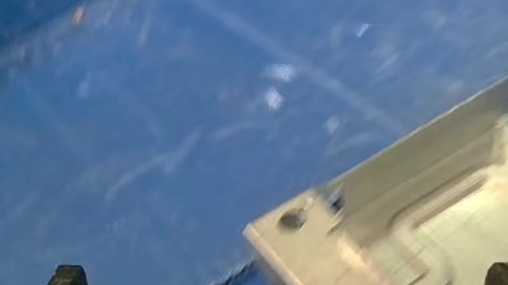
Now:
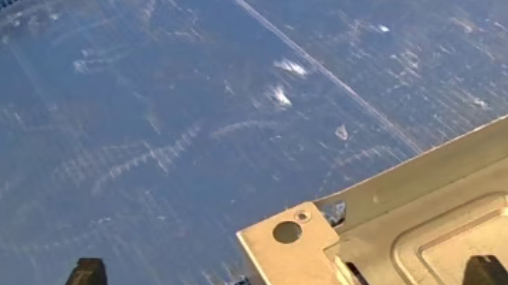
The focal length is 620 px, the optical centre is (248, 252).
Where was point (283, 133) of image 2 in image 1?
[277, 131]
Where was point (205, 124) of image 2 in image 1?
[205, 129]
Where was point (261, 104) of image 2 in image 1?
[255, 107]
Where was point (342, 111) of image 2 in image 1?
[330, 106]
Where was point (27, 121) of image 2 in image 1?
[40, 142]
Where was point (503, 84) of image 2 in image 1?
[475, 67]
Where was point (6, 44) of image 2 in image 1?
[13, 76]
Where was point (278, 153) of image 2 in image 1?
[275, 148]
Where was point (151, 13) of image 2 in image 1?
[146, 36]
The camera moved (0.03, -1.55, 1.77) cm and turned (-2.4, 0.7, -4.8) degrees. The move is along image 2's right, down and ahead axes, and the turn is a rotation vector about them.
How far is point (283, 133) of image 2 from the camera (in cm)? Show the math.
Match in image 1: (277, 131)
Lens distortion: small
With the camera's turn undone = (277, 131) rotated by (2.4, -0.7, 4.8) degrees = (281, 106)
Disparity in y = 106 − 133 = -27 px
Pixels from centre = 106 − 252 = -146 px
Depth = (focal length × move down − pixels from centre × move ahead) / disparity = (620 × (-1.55) − (-146) × 1.77) / (-27) = (-961 − (-258.42)) / (-27) = -702.58 / (-27) = 26.0 cm
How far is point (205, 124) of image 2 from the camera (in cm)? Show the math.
Match in image 1: (205, 129)
Lens distortion: small
With the camera's turn undone = (205, 129) rotated by (2.4, -0.7, 4.8) degrees = (209, 98)
Disparity in y = 98 − 124 = -26 px
Pixels from centre = 98 − 252 = -154 px
Depth = (focal length × move down − pixels from centre × move ahead) / disparity = (620 × (-1.55) − (-154) × 1.77) / (-26) = (-961 − (-272.58)) / (-26) = -688.42 / (-26) = 26.5 cm
